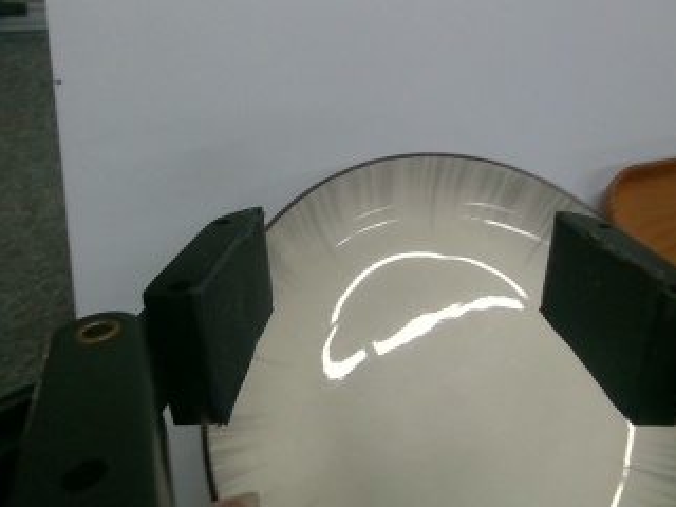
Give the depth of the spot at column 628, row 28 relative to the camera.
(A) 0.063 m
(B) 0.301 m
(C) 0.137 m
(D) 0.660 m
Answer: B
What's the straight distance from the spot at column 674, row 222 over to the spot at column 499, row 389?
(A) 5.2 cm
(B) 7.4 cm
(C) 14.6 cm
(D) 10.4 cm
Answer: C
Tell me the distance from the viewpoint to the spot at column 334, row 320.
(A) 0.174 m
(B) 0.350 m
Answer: A
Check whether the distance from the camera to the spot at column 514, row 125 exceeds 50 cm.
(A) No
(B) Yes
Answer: A
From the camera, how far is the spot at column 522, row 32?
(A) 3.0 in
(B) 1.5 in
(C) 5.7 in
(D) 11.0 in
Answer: D
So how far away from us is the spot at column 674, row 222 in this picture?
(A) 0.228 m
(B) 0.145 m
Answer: A
